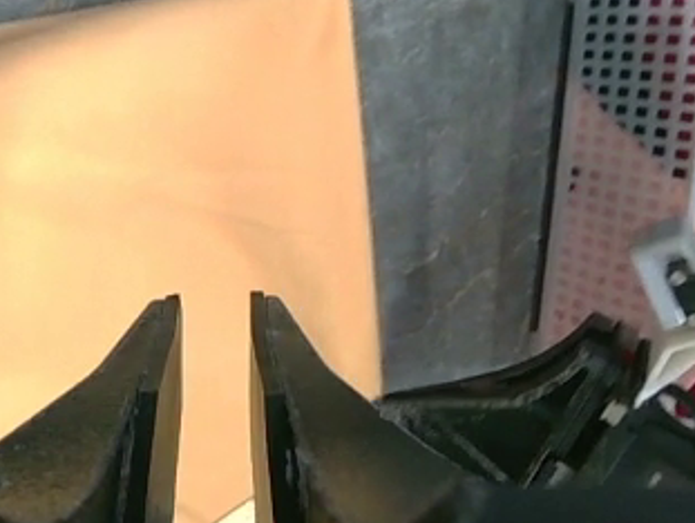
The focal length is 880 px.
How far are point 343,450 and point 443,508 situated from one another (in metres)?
0.052

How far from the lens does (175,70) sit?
0.320 meters

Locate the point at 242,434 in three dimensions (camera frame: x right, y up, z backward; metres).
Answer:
(-0.048, -0.078, -0.400)

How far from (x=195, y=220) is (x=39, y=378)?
8.8cm

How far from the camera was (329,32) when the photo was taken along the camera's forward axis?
1.258ft

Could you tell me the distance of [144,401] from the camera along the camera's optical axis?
0.098 metres

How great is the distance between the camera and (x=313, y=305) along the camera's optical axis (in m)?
0.420

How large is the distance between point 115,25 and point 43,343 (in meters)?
0.115

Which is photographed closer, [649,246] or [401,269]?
[649,246]

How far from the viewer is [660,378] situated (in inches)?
15.63

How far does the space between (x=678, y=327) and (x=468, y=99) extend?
175mm

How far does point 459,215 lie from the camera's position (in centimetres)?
51.8

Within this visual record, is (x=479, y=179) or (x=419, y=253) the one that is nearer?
(x=419, y=253)

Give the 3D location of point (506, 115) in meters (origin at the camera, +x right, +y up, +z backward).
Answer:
(0.093, 0.088, -0.536)

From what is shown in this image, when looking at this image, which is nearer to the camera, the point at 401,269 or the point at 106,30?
the point at 106,30

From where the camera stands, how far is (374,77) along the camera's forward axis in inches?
16.79

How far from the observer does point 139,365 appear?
10.9cm
